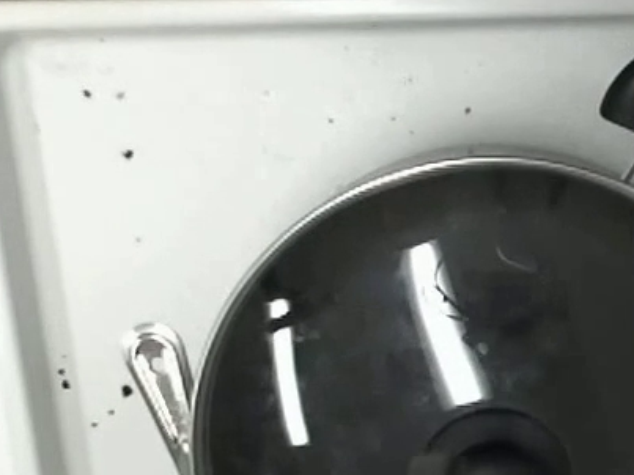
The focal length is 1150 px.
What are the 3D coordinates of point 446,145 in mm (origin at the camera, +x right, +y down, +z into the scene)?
(60, -43, 545)

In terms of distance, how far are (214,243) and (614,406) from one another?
0.21 metres

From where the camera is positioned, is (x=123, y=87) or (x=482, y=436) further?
(x=123, y=87)

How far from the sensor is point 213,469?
50.1 centimetres

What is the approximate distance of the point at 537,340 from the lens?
53.7cm

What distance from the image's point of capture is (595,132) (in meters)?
0.53

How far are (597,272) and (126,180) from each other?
0.23m

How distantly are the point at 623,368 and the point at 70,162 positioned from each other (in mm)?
277

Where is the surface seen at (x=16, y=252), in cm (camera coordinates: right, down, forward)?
(-13.9, 0.9, 59.4)

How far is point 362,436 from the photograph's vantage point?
1.777 ft

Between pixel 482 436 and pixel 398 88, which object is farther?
pixel 398 88

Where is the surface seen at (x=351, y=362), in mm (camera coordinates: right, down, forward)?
(16, 58, 546)

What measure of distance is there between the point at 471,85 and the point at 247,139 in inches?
4.22

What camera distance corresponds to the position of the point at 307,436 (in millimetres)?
537

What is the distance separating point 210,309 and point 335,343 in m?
0.08

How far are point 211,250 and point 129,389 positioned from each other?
0.09 meters

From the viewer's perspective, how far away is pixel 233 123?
0.56 m

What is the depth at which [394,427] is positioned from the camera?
544 millimetres

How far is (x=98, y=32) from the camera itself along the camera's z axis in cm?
55.7

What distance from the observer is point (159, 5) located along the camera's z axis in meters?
0.55
